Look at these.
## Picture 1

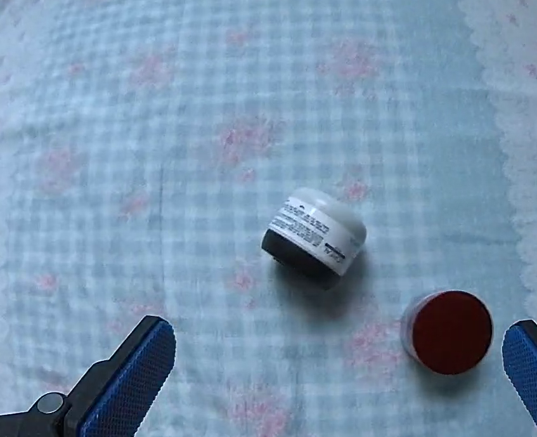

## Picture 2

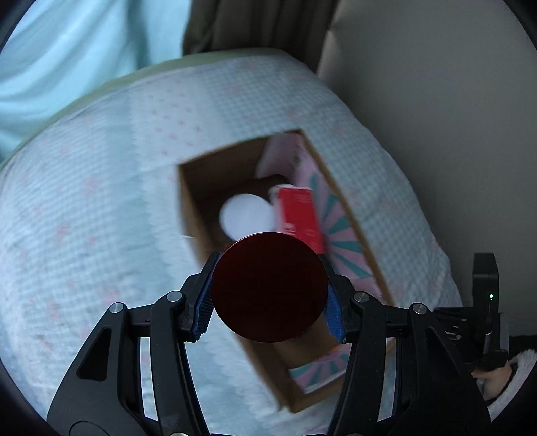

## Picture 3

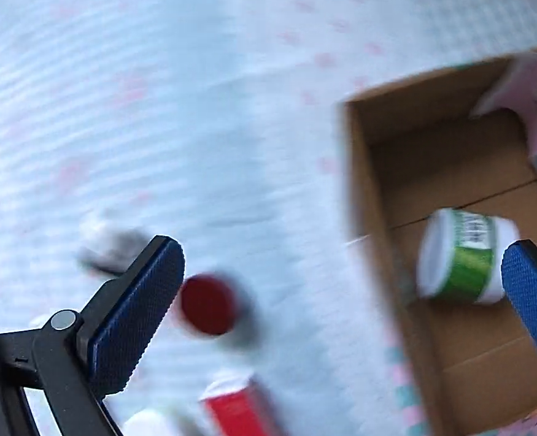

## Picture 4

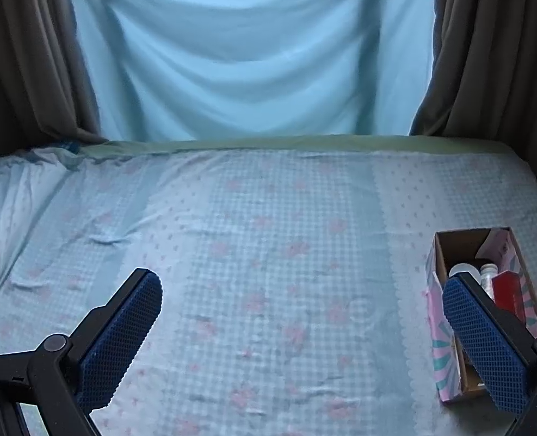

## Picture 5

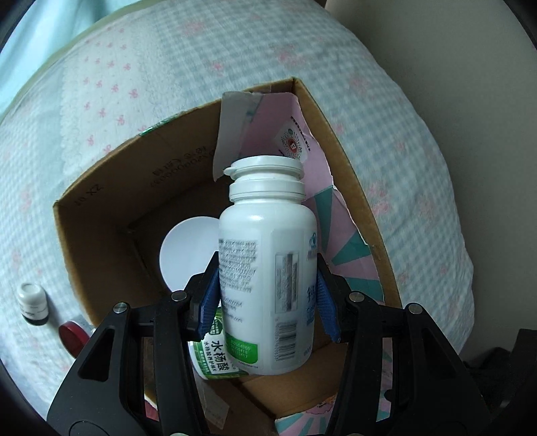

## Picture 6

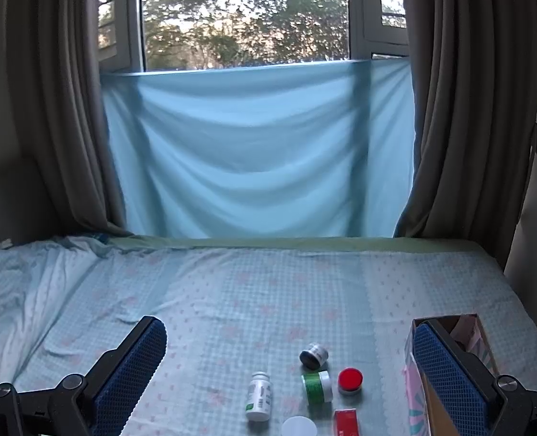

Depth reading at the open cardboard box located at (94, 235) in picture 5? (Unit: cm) About 10.9 cm.
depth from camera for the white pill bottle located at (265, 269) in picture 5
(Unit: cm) About 8.0 cm.
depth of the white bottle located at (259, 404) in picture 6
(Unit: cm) About 47.0 cm.
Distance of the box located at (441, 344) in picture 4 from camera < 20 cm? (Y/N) N.
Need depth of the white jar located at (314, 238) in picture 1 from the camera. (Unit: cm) About 20.6 cm.
